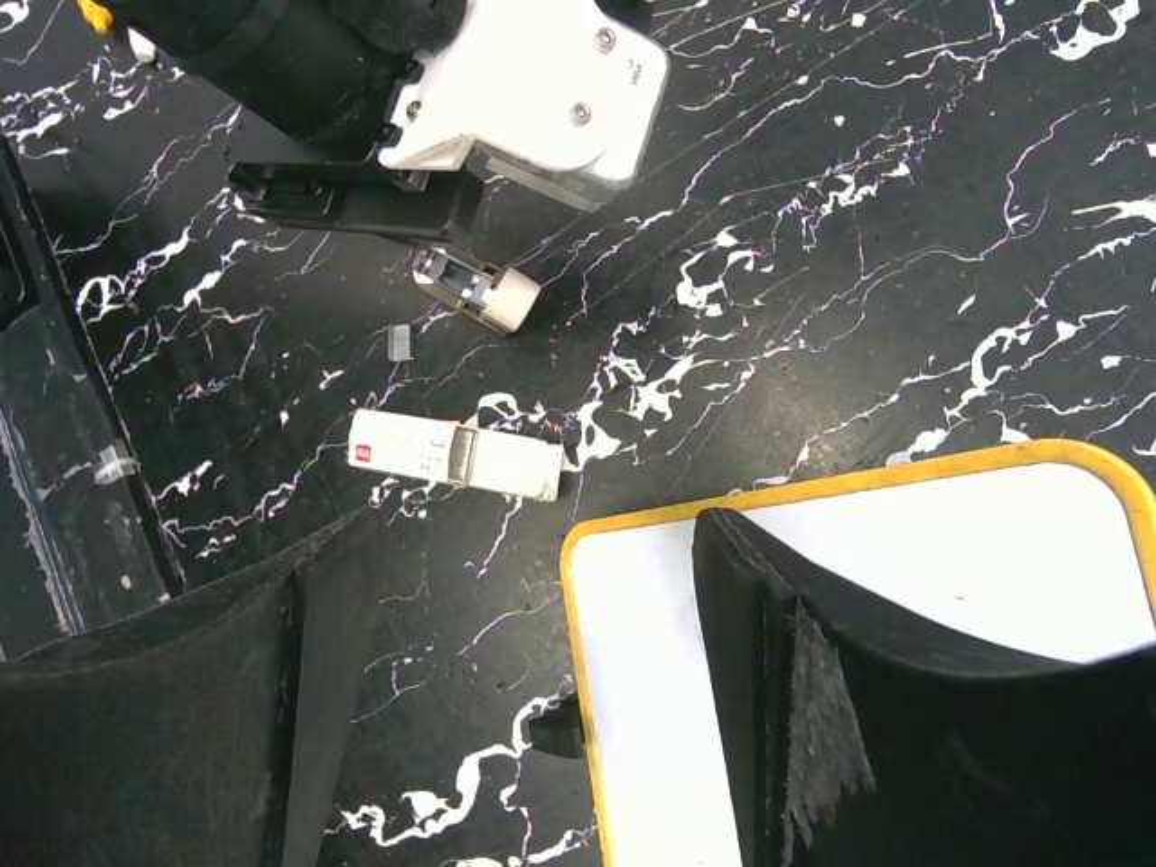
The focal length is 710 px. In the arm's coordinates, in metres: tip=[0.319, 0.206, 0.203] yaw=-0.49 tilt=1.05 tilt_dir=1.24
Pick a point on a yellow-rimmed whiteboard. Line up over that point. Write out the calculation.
Yellow-rimmed whiteboard: at (1021, 546)
Going straight down, the gripper lands at: (641, 530)
Gap right in the picture ≈ 0.108 m
Gap up in the picture ≈ -0.007 m
Picture right, in the arm's axes = (cos(yaw), sin(yaw)) = (cos(-0.49), sin(-0.49)) = (0.882, -0.471)
Picture up, in the arm's axes = (-sin(yaw), cos(yaw)) = (0.471, 0.882)
Move = gap right × picture right + gap up × picture up = 0.108 × (0.882, -0.471) + (-0.007) × (0.471, 0.882) = (0.092, -0.057) m
Goal = tip + move = (0.319, 0.206) + (0.092, -0.057) = (0.411, 0.149) m
Length of the move = √(0.092² + (-0.057)²) = 0.108 m
Already lined up (within 0.02 m)? 0.108 ≥ 0.02, so no
